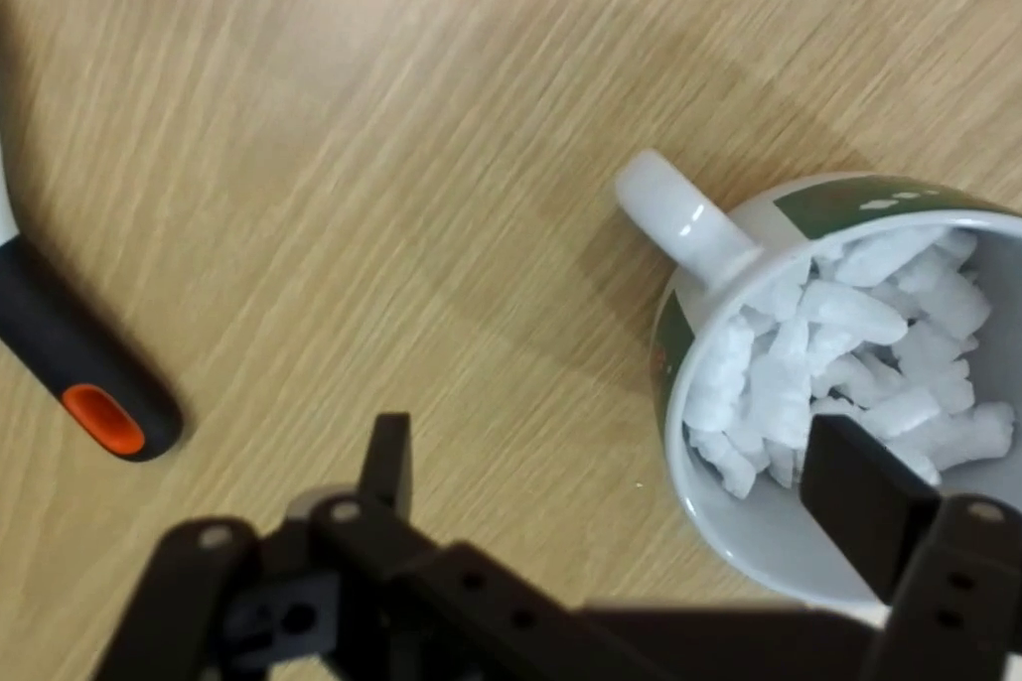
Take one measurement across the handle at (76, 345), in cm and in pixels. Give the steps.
True span ≈ 3.2 cm
Endpoints: (40, 381), (100, 323)
Span in the image = √((100 − 40)² + (381 − 323)²) = 83 px
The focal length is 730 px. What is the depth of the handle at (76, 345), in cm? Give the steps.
Depth = focal length × true span / span in the image = 730 × 3.2 / 83 = 28.1 cm
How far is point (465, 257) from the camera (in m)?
0.278
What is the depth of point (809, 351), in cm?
22.5
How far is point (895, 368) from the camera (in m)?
0.238
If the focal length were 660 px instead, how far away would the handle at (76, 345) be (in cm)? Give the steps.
Depth = focal length × true span / span in the image = 660 × 3.2 / 83 = 25.4 cm
